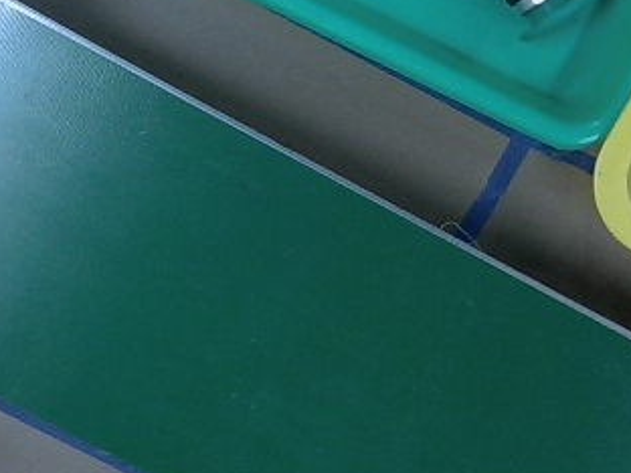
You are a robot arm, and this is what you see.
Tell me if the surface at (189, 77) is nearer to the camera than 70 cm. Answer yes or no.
Yes.

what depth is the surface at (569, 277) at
45.3 cm.

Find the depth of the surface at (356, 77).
43.9 cm.

